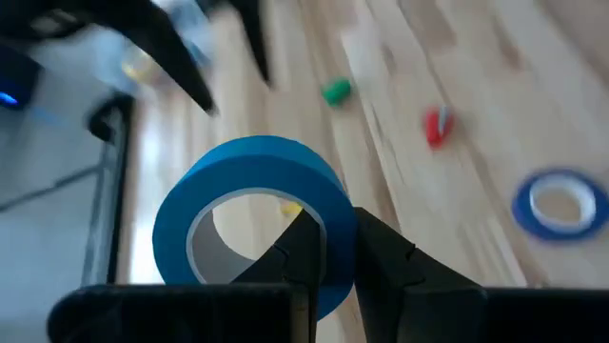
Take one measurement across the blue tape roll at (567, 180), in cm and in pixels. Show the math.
Real span ≈ 6.1 cm
Opposite edges: (560, 169), (560, 240)
Apparent span = 240 − 169 = 71 px
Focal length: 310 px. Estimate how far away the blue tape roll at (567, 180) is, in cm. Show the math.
Depth = focal length × real span ÷ apparent span = 310 × 6.1 ÷ 71 = 26.6 cm
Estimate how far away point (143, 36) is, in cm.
14.9
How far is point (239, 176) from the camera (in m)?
0.08
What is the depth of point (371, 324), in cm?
8.0
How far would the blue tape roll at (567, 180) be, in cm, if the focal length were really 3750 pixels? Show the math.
Depth = focal length × real span ÷ apparent span = 3750 × 6.1 ÷ 71 = 322.2 cm
